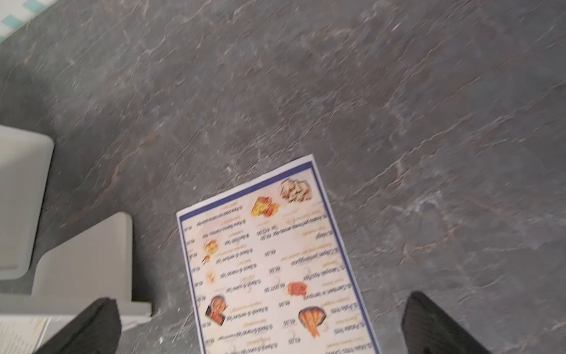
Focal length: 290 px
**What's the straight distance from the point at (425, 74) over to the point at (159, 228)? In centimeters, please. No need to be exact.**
28 cm

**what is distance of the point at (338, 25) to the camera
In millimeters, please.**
261 mm

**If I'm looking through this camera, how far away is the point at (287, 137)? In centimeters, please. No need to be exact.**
26 cm

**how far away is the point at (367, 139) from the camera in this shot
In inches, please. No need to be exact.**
9 in

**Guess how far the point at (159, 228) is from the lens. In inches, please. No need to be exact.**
12 in

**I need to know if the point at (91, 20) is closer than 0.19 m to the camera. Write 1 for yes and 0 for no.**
0

